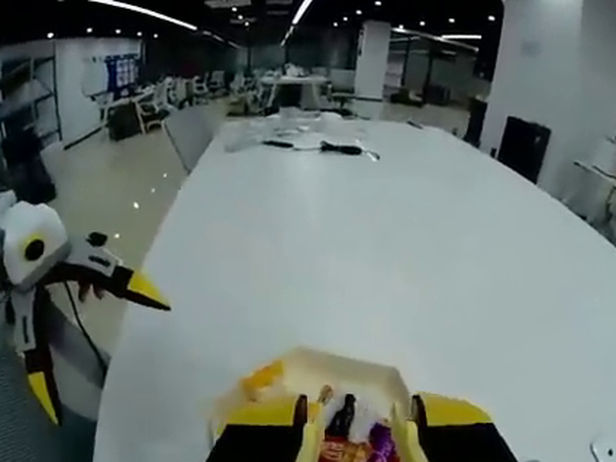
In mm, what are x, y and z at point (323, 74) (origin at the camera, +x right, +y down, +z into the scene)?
(200, -3149, 5591)

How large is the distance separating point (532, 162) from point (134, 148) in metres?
5.40

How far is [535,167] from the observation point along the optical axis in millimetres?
2032

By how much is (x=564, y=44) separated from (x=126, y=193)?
173.92 inches

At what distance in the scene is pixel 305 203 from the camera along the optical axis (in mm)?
701

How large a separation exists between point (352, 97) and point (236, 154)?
5249 mm

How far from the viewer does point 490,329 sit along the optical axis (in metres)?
0.37

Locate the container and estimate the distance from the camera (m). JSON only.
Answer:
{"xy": [284, 385], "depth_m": 0.305}

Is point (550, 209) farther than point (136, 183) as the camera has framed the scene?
No

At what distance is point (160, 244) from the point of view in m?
0.56

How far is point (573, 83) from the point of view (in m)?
1.55

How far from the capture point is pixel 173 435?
257mm

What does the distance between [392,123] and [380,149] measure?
1.997 ft

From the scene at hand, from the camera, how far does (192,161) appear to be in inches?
37.25

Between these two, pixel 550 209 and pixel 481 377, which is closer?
pixel 481 377

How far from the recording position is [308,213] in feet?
2.17

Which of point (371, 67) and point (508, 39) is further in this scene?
point (371, 67)

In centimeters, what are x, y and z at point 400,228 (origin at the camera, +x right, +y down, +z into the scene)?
(19.0, -0.7, 61.3)
